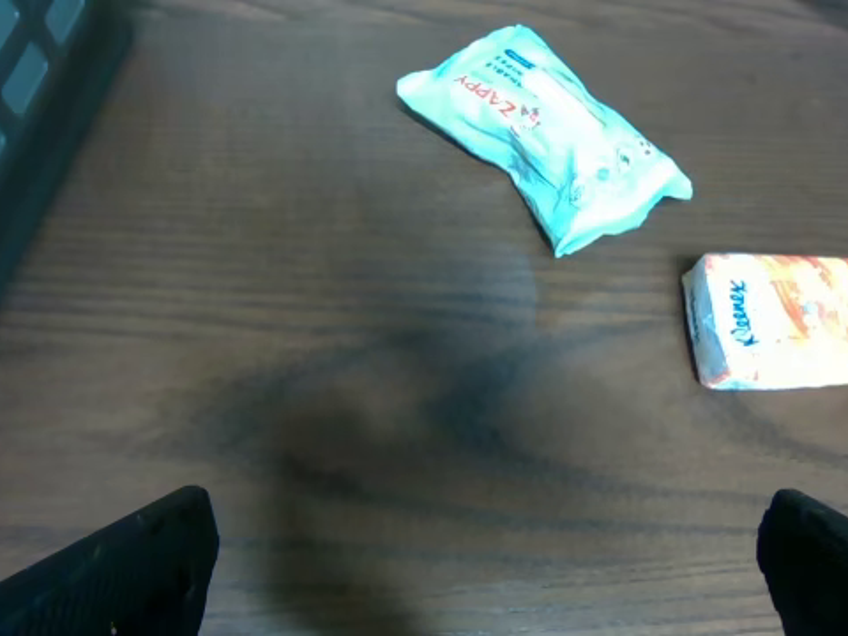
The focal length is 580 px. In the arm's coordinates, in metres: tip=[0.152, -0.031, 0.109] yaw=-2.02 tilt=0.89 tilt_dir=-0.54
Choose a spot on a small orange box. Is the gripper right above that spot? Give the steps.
Small orange box: pixel (792, 318)
Going straight down, the gripper lands at: (439, 554)
Error right in the image: about 0.137 m
Error up in the image: about 0.087 m
Image right, in the arm's axes = (cos(yaw), sin(yaw)) = (cos(-2.02), sin(-2.02)) = (-0.434, -0.901)
Image up, in the arm's axes = (-sin(yaw), cos(yaw)) = (0.901, -0.434)
Move = error right * image right + error up * image up = 0.137 * (-0.434, -0.901) + 0.087 * (0.901, -0.434) = (0.019, -0.161) m
New position = tip + move = (0.152, -0.031) + (0.019, -0.161) = (0.171, -0.192) m
Distance to move = sqrt(0.019^2 + (-0.161)^2) = 0.162 m
Lined up (within 0.02 m)? 0.162 >= 0.02, so no
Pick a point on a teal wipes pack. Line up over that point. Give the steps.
Teal wipes pack: pixel (545, 131)
Going straight down, the gripper lands at: (439, 554)
Error right in the image: about 0.037 m
Error up in the image: about 0.167 m
Image right, in the arm's axes = (cos(yaw), sin(yaw)) = (cos(-2.02), sin(-2.02)) = (-0.434, -0.901)
Image up, in the arm's axes = (-sin(yaw), cos(yaw)) = (0.901, -0.434)
Move = error right * image right + error up * image up = 0.037 * (-0.434, -0.901) + 0.167 * (0.901, -0.434) = (0.134, -0.106) m
New position = tip + move = (0.152, -0.031) + (0.134, -0.106) = (0.286, -0.137) m
Distance to move = sqrt(0.134^2 + (-0.106)^2) = 0.171 m
Lined up before moving (within 0.02 m)? 0.171 >= 0.02, so no
